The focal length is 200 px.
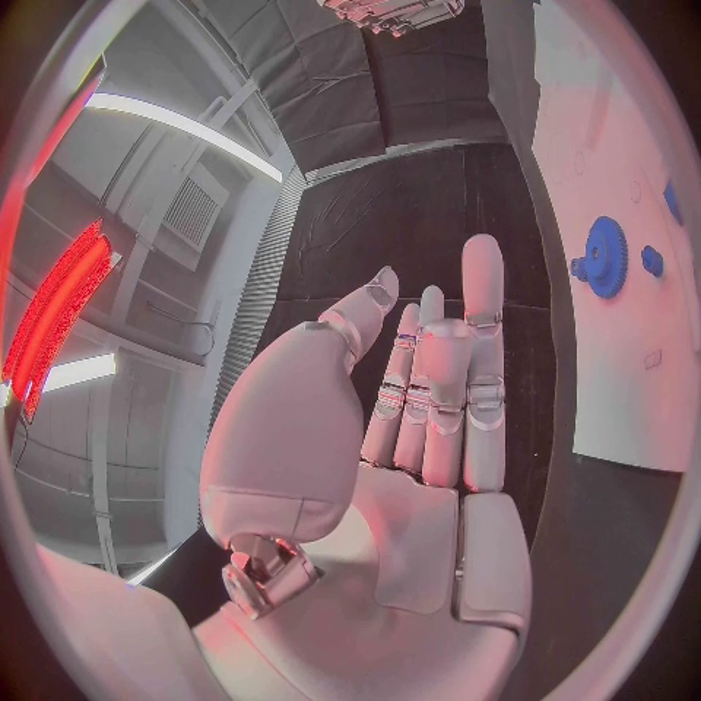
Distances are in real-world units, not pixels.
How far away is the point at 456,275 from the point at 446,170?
0.49m

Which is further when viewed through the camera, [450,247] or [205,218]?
[205,218]

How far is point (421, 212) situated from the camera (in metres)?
0.80

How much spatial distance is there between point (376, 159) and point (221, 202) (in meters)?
1.55

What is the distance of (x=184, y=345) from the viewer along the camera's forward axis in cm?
140.0

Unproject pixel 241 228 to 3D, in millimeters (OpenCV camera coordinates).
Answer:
(-1113, -970, 1620)

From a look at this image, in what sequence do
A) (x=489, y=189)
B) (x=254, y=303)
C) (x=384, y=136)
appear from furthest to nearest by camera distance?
1. (x=254, y=303)
2. (x=384, y=136)
3. (x=489, y=189)

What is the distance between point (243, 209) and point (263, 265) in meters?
0.83

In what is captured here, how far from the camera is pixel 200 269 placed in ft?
4.70

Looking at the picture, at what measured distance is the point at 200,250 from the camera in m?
1.39

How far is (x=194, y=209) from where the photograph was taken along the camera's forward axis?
1.29 metres

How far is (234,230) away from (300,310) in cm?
130.2

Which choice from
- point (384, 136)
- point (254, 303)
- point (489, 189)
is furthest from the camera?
point (254, 303)

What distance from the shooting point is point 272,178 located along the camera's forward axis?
1.58 meters

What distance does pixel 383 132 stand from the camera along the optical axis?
2.852 ft

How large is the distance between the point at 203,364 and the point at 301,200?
1.35 m

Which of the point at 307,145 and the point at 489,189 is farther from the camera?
the point at 307,145

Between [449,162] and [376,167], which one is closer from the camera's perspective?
[449,162]

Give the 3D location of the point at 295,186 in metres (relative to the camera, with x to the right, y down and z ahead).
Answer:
(-0.518, -1.160, 1.461)

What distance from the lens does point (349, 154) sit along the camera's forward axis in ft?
3.39

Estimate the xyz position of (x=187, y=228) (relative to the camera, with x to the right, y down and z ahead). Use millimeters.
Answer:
(-1486, -876, 1259)

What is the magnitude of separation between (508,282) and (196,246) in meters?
2.21

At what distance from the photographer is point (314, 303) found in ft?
3.34
